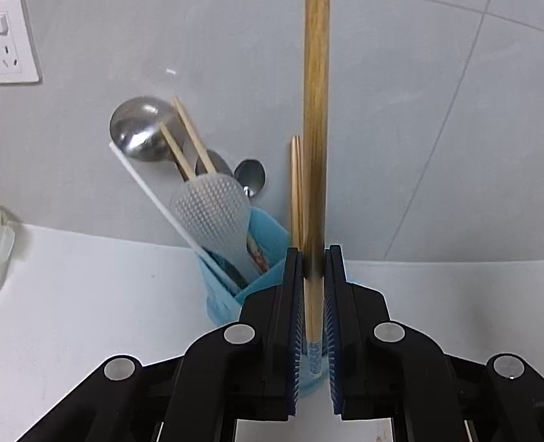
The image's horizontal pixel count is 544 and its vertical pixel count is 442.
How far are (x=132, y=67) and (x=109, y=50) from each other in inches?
0.99

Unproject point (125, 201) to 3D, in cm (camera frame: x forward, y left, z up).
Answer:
(43.0, 17.3, 1.9)

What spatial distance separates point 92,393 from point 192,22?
27.3 cm

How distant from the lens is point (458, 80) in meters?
0.283

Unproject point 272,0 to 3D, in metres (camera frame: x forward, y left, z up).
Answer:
(0.246, 0.002, 0.159)

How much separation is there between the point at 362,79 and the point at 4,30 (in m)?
0.329

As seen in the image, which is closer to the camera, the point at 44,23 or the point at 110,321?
the point at 44,23

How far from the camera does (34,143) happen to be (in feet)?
1.205

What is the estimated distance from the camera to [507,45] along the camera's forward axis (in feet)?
0.821

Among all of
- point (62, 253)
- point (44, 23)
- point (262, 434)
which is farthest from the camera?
point (62, 253)

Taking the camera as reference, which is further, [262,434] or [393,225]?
[393,225]

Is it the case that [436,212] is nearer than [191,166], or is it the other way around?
[191,166]

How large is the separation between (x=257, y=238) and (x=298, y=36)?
196 millimetres

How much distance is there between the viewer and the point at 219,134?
34.6 centimetres

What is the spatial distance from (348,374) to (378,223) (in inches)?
14.88

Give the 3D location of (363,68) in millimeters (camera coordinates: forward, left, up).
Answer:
(285, -72, 122)

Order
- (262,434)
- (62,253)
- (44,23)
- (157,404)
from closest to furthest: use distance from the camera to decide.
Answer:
(157,404) < (44,23) < (262,434) < (62,253)

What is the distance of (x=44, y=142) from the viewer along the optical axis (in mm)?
364

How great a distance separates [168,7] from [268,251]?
24.6 centimetres

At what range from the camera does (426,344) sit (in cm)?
7.0

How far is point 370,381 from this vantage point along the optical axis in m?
0.070

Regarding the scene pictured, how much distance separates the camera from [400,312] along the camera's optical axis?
45.0 cm

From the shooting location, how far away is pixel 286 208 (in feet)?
1.382
